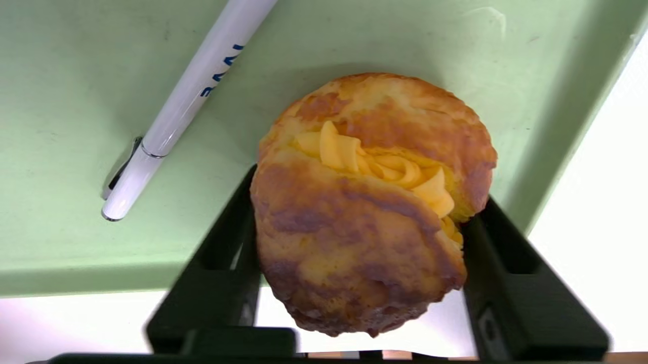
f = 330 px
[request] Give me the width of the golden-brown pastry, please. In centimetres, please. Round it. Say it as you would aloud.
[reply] six centimetres
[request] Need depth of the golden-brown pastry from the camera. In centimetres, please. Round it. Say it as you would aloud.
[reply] eight centimetres
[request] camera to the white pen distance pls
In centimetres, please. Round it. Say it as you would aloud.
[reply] ten centimetres
